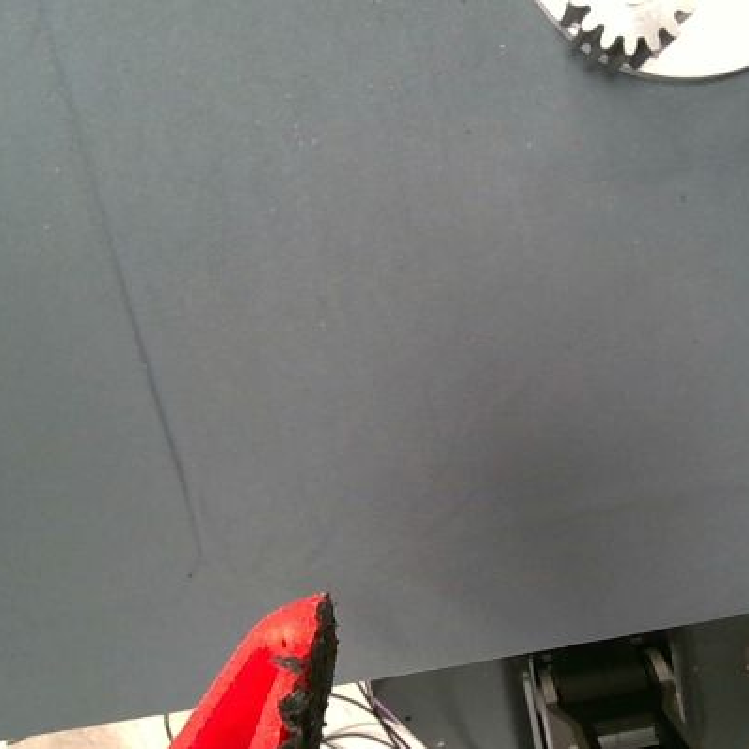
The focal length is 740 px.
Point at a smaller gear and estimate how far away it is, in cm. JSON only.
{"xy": [620, 32], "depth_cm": 26.4}
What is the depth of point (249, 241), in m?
0.284
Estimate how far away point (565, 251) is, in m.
0.292
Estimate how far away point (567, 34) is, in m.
0.269
